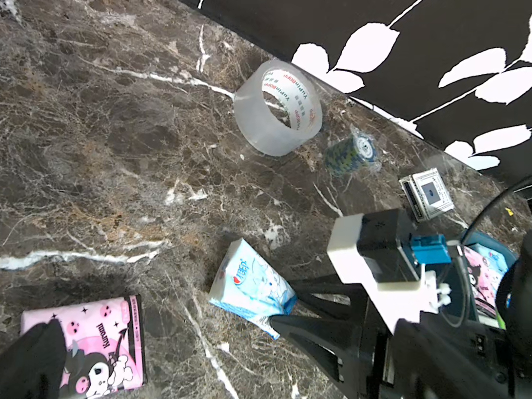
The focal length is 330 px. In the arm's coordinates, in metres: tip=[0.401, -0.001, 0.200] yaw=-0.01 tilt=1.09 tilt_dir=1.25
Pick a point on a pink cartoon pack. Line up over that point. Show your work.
Pink cartoon pack: at (104, 349)
Going straight down, the gripper lands at: (112, 350)
Error right in the image ≈ -0.005 m
Error up in the image ≈ 0.000 m
Image right, in the arm's axes = (cos(yaw), sin(yaw)) = (cos(-0.01), sin(-0.01)) = (1.000, -0.010)
Image up, in the arm's axes = (-sin(yaw), cos(yaw)) = (0.010, 1.000)
Move = error right × image right + error up × image up = -0.005 × (1.000, -0.010) + 0.000 × (0.010, 1.000) = (-0.005, 0.000) m
Target = tip + move = (0.401, -0.001) + (-0.005, 0.000) = (0.396, -0.001) m
Length of the move = √((-0.005)² + 0.000²) = 0.005 m
Already lined up (within 0.02 m)? 0.005 < 0.02, so yes
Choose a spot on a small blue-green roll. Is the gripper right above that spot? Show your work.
Small blue-green roll: at (352, 153)
Going straight down, the gripper lands at: (112, 350)
Error right in the image ≈ 0.244 m
Error up in the image ≈ 0.197 m
Image right, in the arm's axes = (cos(yaw), sin(yaw)) = (cos(-0.01), sin(-0.01)) = (1.000, -0.010)
Image up, in the arm's axes = (-sin(yaw), cos(yaw)) = (0.010, 1.000)
Move = error right × image right + error up × image up = 0.244 × (1.000, -0.010) + 0.197 × (0.010, 1.000) = (0.246, 0.195) m
Target = tip + move = (0.401, -0.001) + (0.246, 0.195) = (0.647, 0.194) m
Length of the move = √(0.246² + 0.195²) = 0.314 m
Lined up (within 0.02 m)? 0.314 ≥ 0.02, so no
